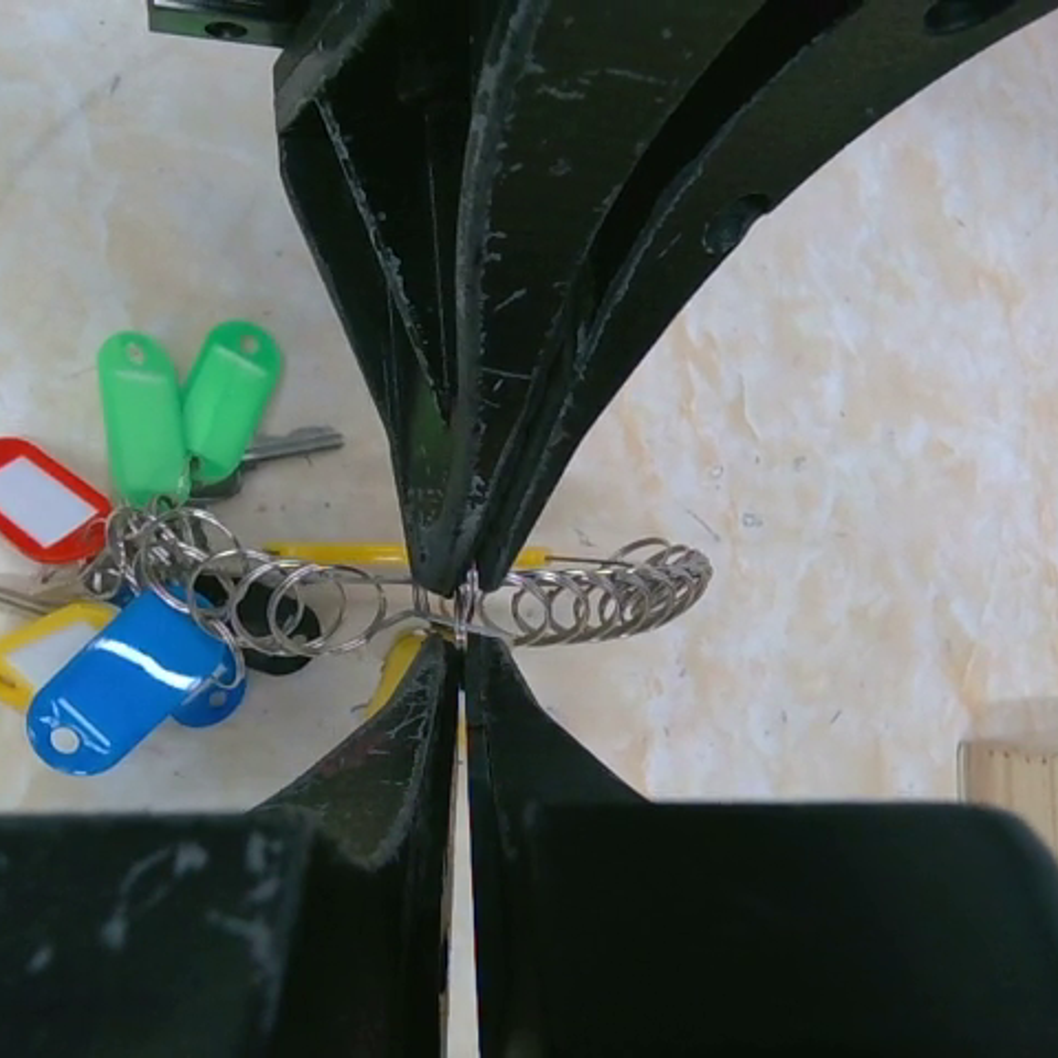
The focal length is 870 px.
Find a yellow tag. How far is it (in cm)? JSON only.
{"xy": [14, 662], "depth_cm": 19.1}
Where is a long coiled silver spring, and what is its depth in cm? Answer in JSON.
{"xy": [131, 560], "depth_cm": 18.2}
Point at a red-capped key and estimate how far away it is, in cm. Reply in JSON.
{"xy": [23, 494], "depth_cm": 20.4}
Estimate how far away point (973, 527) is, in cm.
41.0
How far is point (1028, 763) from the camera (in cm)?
36.3
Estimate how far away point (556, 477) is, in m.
0.133
